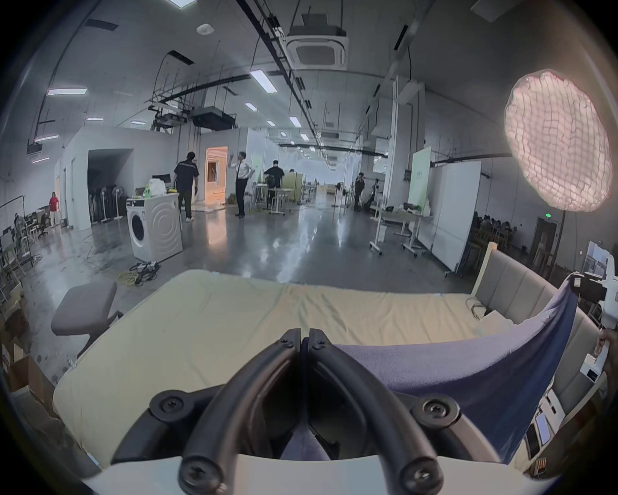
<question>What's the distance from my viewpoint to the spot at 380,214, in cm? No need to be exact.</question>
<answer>It's about 292 centimetres away.</answer>
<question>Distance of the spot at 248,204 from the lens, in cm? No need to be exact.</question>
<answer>Depth: 614 centimetres.</answer>
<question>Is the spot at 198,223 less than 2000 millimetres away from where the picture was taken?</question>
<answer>no</answer>
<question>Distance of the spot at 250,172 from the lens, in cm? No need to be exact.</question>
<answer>449 centimetres.</answer>
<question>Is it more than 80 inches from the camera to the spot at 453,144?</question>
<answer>yes</answer>
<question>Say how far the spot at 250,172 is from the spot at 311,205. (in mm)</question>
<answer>Close to 2714 millimetres.</answer>
